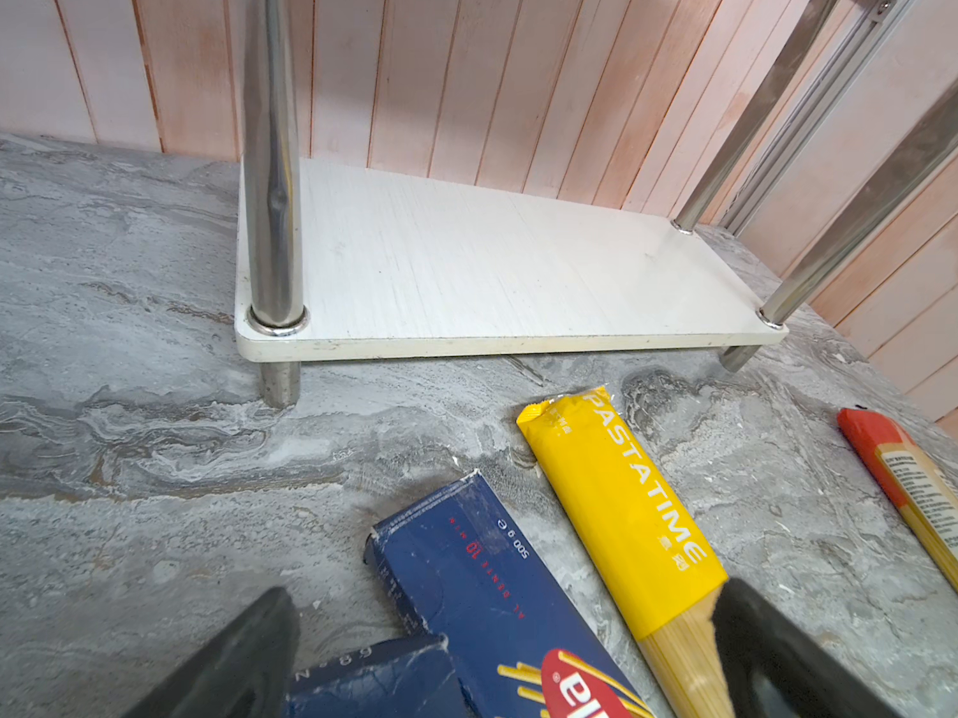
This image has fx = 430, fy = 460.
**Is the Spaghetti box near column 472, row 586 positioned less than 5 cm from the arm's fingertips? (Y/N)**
N

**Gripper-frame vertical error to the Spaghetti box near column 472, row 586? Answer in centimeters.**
down by 9.4 cm

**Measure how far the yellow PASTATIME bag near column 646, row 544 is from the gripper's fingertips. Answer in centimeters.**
20.2 cm

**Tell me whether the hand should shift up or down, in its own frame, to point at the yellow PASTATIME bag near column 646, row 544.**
down

